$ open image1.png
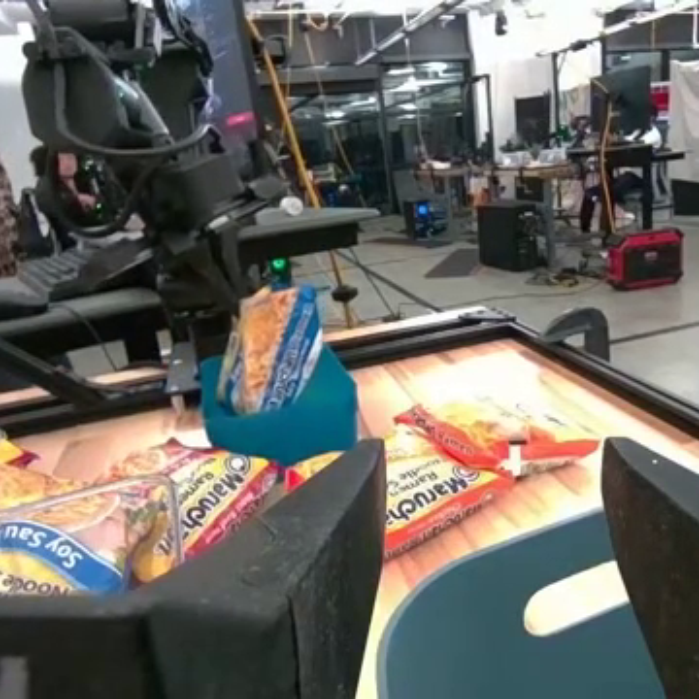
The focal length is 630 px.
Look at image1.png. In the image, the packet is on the right.
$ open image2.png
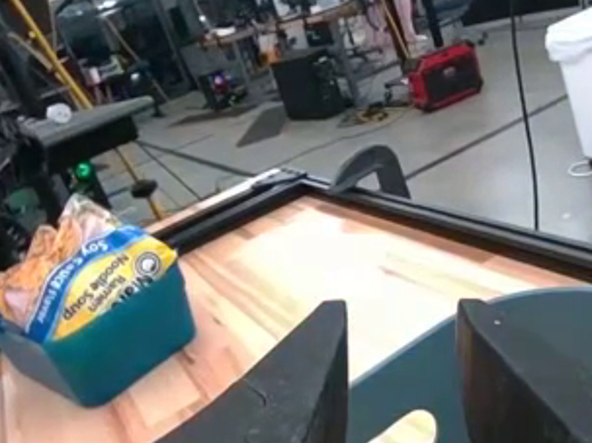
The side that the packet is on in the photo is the left.
